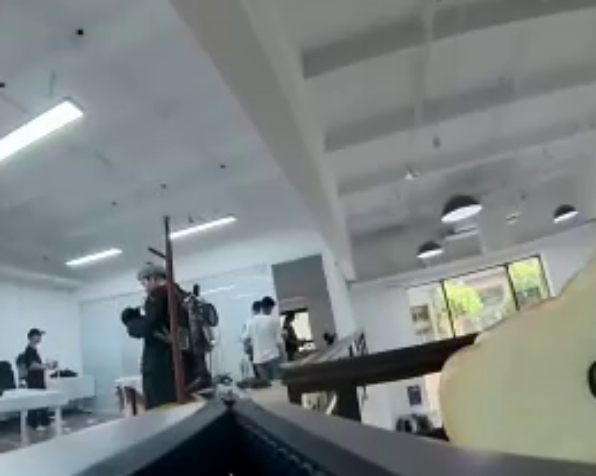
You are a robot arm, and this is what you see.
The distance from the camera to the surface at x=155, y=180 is 5.16 m.
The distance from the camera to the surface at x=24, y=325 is 5.26 m.
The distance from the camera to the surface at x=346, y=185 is 6.47 m.
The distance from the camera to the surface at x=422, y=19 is 3.37 m.
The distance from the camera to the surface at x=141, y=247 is 6.36 m.
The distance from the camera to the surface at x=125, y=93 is 3.28 m.
